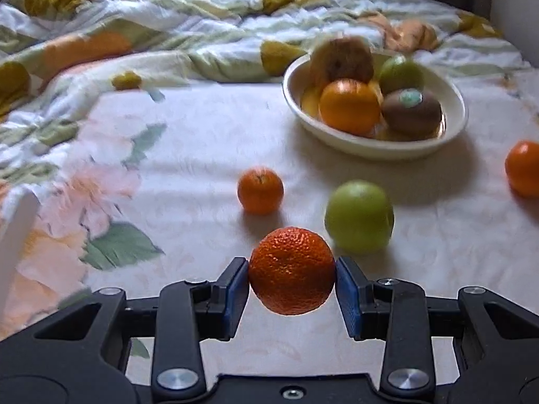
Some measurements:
Were this image turned on its side counterclockwise, would the small mandarin seen at <260, 190> be shown below or above the green apple?
A: above
B: below
B
Which way, right or left in the image, would the small mandarin seen at <260, 190> be shoved if the green apple were pushed straight into it?
A: right
B: left
B
Which way should the cream bowl seen at <453, 121> slide to get farther from the centre of the photo, left or right?
A: left
B: right
B
Would taping a card over the left half of the image leave the cream bowl seen at <453, 121> mostly uncovered?
A: no
B: yes
B
